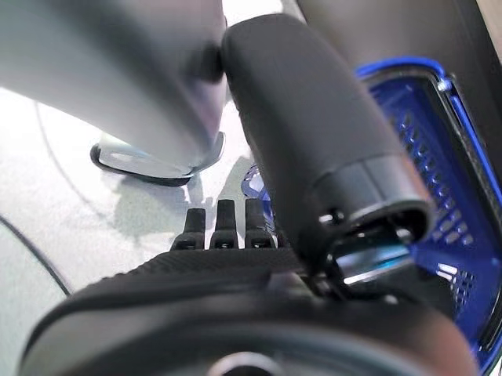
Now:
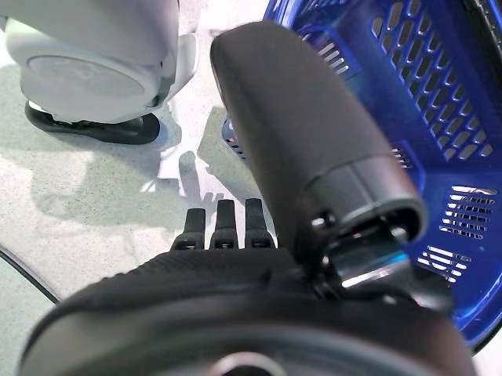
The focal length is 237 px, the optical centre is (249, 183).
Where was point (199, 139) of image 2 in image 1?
[221, 187]
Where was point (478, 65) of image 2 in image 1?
[458, 173]
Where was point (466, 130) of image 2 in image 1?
[450, 220]
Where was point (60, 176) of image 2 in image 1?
[105, 206]
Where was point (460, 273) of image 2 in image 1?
hidden
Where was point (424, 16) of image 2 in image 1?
[415, 129]
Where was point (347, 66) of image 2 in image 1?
hidden
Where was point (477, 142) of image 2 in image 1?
[460, 231]
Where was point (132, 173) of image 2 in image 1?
[162, 210]
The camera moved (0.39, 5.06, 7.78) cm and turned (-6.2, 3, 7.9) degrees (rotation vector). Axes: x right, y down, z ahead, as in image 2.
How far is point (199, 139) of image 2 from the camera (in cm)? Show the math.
Same point in image 1: (221, 187)
Lens distortion: small
Without the rotation = (221, 187) rotated by (6.2, -3, -7.9) degrees = (207, 166)
Parallax in y = 166 − 139 = 27 px
Pixels from centre = 166 − 183 = -17 px
Depth = (focal length × move down − pixels from centre × move ahead) / parallax = (237 × 5.06 − (-17) × 7.78) / 27 = (1199.22 − (-132.26)) / 27 = 1331.48 / 27 = 49.3 cm
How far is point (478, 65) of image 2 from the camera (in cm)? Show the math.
Same point in image 1: (458, 173)
Lens distortion: small
Without the rotation = (458, 173) rotated by (6.2, -3, -7.9) degrees = (435, 121)
Parallax in y = 121 − 65 = 56 px
Pixels from centre = 121 − 183 = -62 px
Depth = (focal length × move down − pixels from centre × move ahead) / parallax = (237 × 5.06 − (-62) × 7.78) / 56 = (1199.22 − (-482.36)) / 56 = 1681.58 / 56 = 30.0 cm
